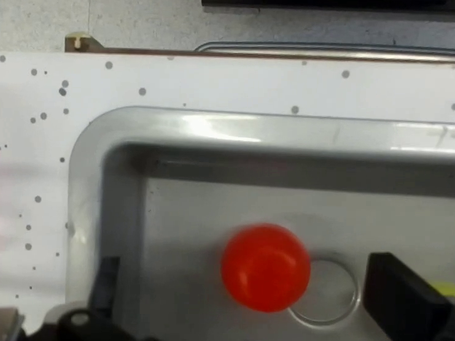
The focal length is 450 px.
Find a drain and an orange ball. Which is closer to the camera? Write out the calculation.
Drain: at (329, 301), depth ≈ 24.3 cm
Orange ball: at (266, 261), depth ≈ 21.0 cm
Depths: 21.0 < 24.3
Answer: orange ball
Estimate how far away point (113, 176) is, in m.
0.21
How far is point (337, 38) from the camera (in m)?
0.69
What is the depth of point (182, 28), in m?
0.72
